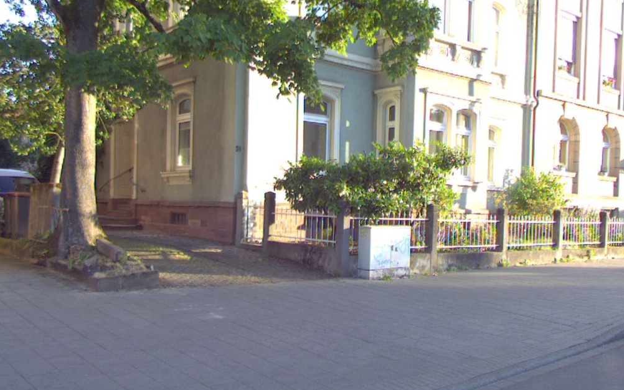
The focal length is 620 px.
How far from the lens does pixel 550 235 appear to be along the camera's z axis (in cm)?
1745

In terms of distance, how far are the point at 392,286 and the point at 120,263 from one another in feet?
14.7

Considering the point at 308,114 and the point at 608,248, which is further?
the point at 608,248

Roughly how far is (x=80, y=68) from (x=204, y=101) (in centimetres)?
689

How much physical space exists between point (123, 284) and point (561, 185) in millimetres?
16677

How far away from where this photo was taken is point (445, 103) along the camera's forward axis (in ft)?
56.9

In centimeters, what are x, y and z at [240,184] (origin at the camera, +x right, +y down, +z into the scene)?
(-168, -22, 1430)

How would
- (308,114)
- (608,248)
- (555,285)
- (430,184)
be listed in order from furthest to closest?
(608,248)
(308,114)
(430,184)
(555,285)

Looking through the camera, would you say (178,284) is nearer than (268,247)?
Yes

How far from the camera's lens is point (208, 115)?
1527 cm

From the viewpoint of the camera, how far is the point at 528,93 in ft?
73.0

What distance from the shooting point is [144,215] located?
17876 mm

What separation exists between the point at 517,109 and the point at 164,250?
561 inches

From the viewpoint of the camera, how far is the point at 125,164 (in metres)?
19.9

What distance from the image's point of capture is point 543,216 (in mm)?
15974

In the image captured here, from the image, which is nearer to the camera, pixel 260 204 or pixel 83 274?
pixel 83 274

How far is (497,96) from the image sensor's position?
2109 centimetres

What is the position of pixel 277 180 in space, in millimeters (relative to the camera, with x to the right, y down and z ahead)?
(-742, -288, 13011)

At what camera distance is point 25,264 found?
10.4 metres

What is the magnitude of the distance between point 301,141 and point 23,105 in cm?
652

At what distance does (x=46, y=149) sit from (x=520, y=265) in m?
10.8

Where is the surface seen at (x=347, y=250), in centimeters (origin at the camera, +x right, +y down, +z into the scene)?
(65, 98, 1152)

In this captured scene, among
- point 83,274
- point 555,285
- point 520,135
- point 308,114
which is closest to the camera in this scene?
point 83,274
